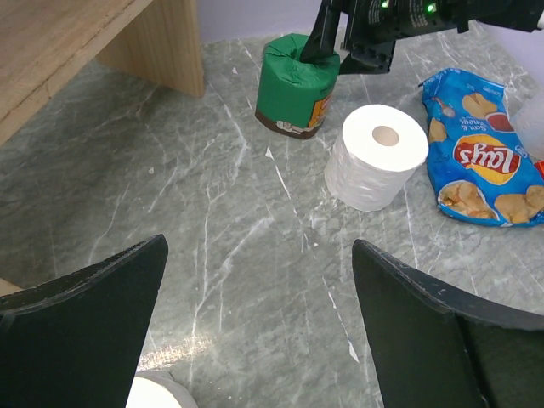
If a plan requires the white roll at (380,148) to be left of the gripper in the camera view, is that requirement met?
=> No.
Measuring x from the photo's centre, increasing to the left, is the white roll at (380,148)'s horizontal error negative or positive?
=> Negative.
